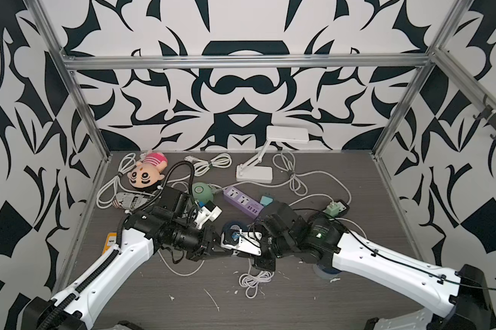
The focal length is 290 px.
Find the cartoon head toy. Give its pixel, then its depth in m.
(150, 166), 1.068 m
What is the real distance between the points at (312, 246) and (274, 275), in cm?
38.2
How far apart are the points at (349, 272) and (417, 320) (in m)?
0.16
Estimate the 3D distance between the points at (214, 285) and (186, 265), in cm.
10.8
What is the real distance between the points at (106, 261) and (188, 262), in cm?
46.7
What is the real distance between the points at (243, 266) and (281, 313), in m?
0.18
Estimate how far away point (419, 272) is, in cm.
45.4
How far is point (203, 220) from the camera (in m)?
0.70
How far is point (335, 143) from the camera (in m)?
1.24
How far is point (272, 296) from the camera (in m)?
0.85
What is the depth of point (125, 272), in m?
0.51
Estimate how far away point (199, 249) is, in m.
0.64
